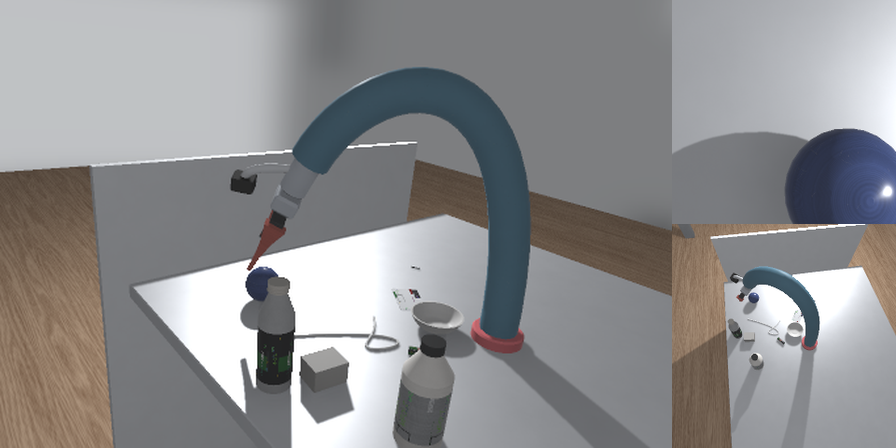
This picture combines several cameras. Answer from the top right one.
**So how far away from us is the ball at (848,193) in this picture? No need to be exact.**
17cm.

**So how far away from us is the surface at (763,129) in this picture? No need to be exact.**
23cm.

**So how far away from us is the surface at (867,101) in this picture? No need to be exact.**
24cm.

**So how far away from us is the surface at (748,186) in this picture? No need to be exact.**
23cm.

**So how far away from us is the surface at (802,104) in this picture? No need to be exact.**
24cm.

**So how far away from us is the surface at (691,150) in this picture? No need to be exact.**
23cm.

